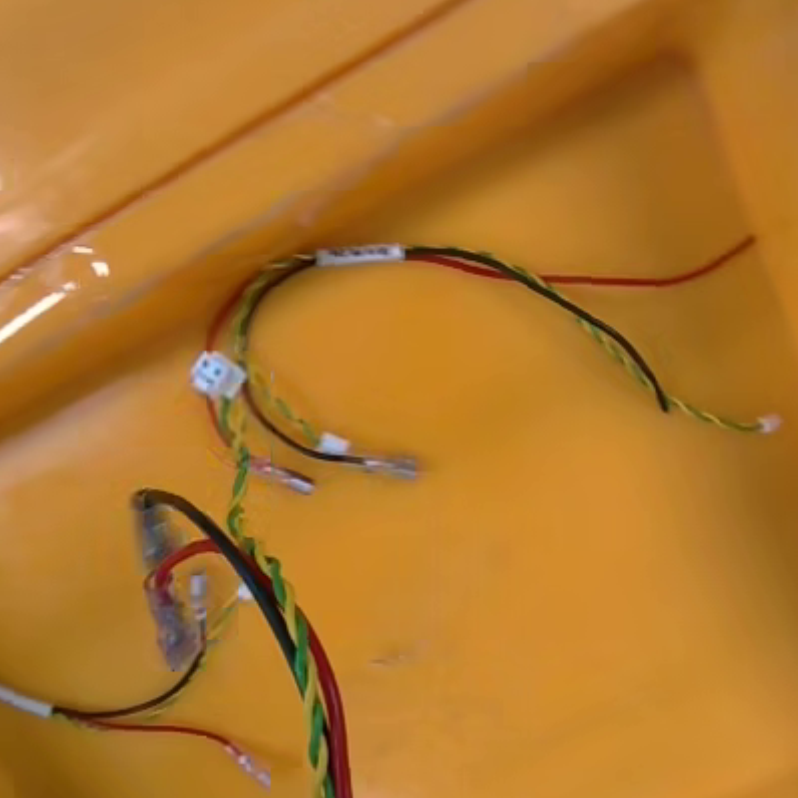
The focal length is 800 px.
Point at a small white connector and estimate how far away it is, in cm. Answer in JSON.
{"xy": [215, 375], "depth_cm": 23.5}
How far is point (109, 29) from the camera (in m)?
0.211
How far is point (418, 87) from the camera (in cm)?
15.4
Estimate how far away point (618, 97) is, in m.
0.207
